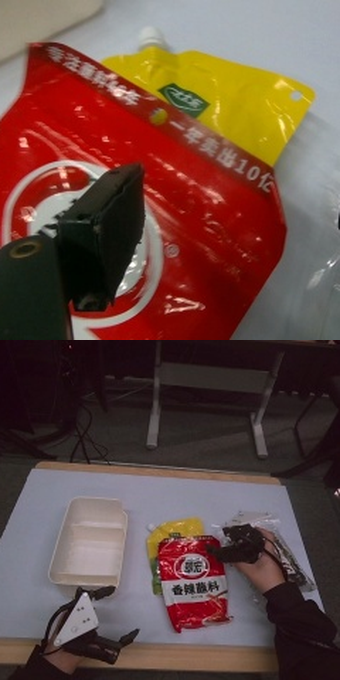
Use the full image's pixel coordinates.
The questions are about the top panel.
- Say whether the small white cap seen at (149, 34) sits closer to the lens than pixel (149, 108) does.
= no
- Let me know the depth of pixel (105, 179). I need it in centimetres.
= 9.0
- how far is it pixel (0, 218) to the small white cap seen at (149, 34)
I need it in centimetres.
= 15.7
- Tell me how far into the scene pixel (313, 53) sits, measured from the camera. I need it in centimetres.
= 23.7
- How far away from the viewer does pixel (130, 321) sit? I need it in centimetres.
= 13.2
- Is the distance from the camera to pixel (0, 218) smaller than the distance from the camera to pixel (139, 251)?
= no
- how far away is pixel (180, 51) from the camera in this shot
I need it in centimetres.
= 24.9
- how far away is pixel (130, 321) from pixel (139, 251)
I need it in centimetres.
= 2.8
